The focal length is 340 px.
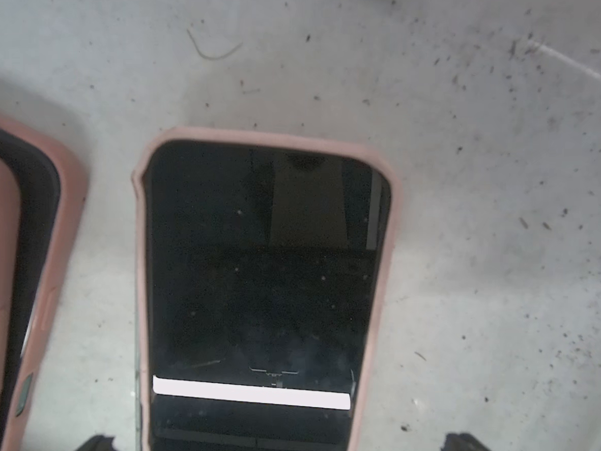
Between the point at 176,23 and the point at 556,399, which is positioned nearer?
the point at 176,23

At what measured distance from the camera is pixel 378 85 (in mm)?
110

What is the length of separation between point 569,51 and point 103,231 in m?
0.16

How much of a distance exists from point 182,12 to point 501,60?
0.322ft

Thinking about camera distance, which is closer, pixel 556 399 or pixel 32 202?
pixel 32 202

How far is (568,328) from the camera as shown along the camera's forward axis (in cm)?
12.9

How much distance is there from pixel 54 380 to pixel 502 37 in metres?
0.20

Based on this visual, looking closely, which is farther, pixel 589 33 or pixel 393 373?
pixel 393 373

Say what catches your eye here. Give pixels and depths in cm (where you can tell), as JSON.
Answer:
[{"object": "pink-cased phone", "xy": [265, 264]}, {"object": "storage box", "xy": [486, 132], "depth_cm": 11.4}]

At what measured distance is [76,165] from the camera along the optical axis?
0.375 feet

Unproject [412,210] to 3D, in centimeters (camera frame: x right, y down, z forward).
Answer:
(3.8, -0.4, 12.0)

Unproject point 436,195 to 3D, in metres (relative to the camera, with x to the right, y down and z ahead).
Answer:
(0.046, -0.009, 0.119)

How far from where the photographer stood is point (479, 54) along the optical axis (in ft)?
0.36

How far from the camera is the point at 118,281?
0.13 metres

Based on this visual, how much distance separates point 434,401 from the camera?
0.449 ft

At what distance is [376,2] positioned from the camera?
0.10 metres

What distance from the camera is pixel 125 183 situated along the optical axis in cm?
11.8

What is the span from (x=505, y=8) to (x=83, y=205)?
14.9cm
